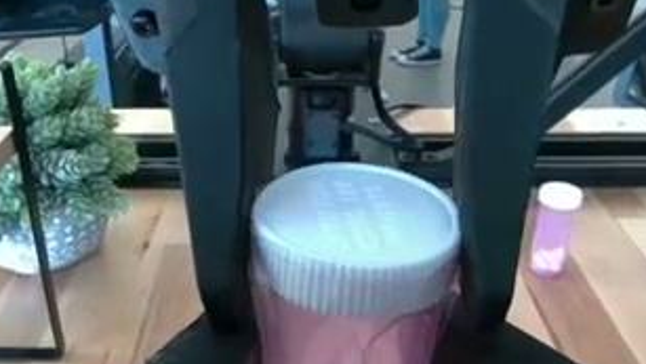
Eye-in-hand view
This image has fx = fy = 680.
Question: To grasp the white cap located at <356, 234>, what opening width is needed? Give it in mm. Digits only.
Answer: 27

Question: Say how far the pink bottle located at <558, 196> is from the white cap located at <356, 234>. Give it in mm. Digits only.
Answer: 401

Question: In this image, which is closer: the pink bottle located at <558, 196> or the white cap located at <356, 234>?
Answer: white cap

